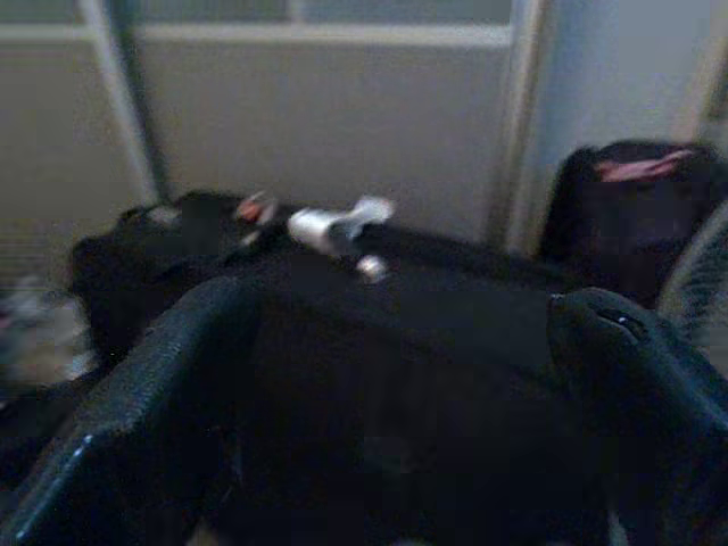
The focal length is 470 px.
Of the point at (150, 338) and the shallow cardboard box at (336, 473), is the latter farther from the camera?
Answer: No shallow cardboard box in view, so I can't say.
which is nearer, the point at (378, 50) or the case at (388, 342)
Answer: the case at (388, 342)
